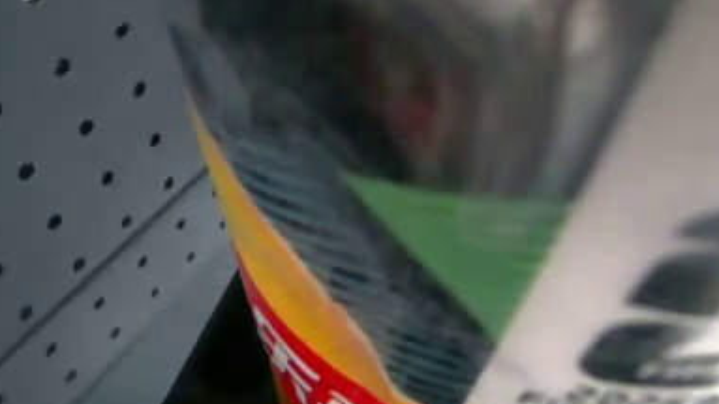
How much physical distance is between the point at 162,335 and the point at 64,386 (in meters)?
0.05

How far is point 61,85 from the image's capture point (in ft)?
0.64

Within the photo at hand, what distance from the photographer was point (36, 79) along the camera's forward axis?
0.614 feet

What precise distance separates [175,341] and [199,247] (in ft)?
0.15

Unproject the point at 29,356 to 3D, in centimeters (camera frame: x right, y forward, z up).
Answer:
(-12.1, 22.7, -5.7)

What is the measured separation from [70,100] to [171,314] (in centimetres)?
12.4

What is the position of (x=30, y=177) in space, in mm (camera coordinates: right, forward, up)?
(-103, 198, 8)

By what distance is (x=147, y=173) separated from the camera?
0.25m

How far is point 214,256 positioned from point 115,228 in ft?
0.25

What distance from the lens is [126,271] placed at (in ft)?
0.84

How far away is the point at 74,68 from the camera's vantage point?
197 millimetres

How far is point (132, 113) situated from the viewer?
22.7 centimetres

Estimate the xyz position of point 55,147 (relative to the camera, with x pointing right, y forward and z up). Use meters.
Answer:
(-0.097, 0.203, 0.017)

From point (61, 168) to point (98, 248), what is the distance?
0.137ft

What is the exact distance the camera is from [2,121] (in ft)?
0.60

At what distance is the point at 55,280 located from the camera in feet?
0.74

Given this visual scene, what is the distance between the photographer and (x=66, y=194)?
0.702ft
